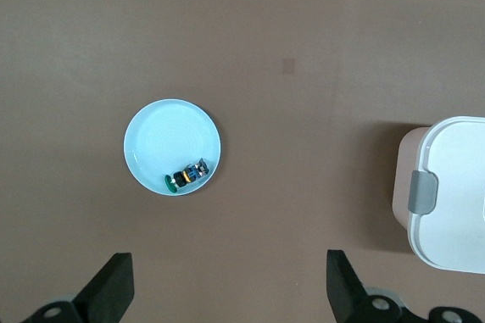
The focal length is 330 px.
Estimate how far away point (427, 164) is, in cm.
48.6
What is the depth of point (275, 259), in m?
0.656
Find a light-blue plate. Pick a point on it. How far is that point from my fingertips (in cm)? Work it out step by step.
Where the fingertips would meet: pixel (232, 257), depth ≈ 16.4 cm
Light-blue plate: pixel (171, 133), depth ≈ 63.5 cm
Forward = object depth − fingertip depth = 63.5 − 16.4 = 47.1 cm
Right of the fingertips ≈ -14.6 cm
Down from the fingertips ≈ -6.2 cm
Distance = √(forward² + right² + down²) = √(47.1² + (-14.6)² + (-6.2)²) = 49.7 cm
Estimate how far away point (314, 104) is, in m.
0.632
